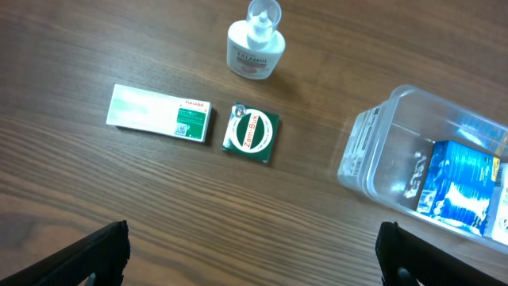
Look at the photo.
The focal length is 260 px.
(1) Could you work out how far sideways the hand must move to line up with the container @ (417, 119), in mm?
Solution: 216 millimeters to the right
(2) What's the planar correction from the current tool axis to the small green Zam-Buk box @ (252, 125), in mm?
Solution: 2 millimeters to the left, then 53 millimeters down
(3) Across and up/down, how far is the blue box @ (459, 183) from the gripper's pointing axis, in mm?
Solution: 274 millimeters to the right, then 126 millimeters down
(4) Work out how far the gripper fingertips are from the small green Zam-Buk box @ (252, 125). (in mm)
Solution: 241 millimeters
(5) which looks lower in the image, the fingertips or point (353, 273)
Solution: point (353, 273)
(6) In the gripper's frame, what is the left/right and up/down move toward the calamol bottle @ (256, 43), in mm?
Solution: 3 millimeters to the right, then 49 millimeters up
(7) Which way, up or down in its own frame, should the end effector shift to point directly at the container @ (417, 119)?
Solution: down
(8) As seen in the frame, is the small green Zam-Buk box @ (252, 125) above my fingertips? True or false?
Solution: true
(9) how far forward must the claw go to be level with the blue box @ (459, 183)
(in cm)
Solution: 21.2 centimeters
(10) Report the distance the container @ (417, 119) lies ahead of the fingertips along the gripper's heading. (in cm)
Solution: 24.9 centimeters
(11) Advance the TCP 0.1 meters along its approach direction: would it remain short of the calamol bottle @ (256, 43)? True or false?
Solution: true
